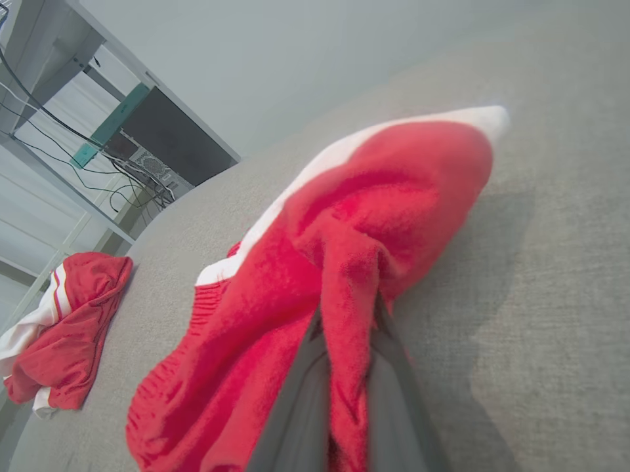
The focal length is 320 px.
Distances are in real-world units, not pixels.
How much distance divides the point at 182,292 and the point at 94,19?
0.667 metres

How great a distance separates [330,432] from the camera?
0.059m

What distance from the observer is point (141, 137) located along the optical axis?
1.255 meters

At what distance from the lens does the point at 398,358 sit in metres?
0.067

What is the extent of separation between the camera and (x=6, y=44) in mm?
710

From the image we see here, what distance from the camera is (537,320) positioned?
0.098 metres

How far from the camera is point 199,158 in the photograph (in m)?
1.520

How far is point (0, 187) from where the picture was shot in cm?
166.5

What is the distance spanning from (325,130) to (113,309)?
30.4cm

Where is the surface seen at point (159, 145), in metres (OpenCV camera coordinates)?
(-0.596, -0.343, 1.321)

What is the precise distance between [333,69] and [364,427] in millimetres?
637

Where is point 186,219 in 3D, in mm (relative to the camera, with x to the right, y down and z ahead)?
(-163, -20, 429)

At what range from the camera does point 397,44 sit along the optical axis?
1.737 ft

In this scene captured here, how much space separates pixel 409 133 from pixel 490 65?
0.528ft

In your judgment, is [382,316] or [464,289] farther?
[464,289]

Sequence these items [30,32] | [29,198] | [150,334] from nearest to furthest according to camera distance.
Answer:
[150,334] → [30,32] → [29,198]

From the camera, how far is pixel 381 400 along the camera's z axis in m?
0.059

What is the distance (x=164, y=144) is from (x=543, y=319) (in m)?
1.465

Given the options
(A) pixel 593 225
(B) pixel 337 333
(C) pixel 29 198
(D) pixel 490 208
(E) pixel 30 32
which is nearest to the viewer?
(B) pixel 337 333

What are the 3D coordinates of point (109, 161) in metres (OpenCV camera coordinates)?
(-0.764, -0.275, 1.290)

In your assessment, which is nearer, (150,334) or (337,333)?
(337,333)

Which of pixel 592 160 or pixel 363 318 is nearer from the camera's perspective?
pixel 363 318

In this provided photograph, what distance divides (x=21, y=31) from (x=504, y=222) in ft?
3.242
